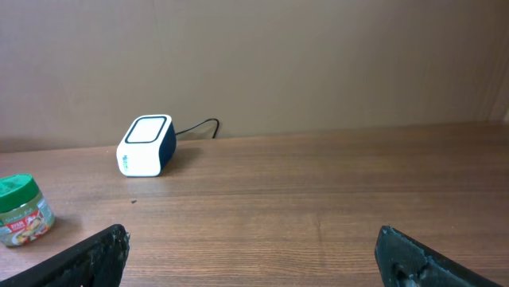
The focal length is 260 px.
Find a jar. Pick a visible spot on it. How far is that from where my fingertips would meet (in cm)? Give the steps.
Where the fingertips would meet: pixel (251, 237), depth ≈ 9.5 cm
Jar: pixel (27, 218), depth ≈ 35.7 cm
Forward = object depth - fingertip depth = 35.7 - 9.5 = 26.2 cm
Right of the fingertips ≈ -31.3 cm
Down from the fingertips ≈ 7.1 cm
Distance = sqrt(forward^2 + right^2 + down^2) = sqrt(26.2^2 + (-31.3)^2 + 7.1^2) = 41.4 cm
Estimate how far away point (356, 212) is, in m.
0.37
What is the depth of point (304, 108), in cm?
61.3
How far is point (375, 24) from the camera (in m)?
0.53
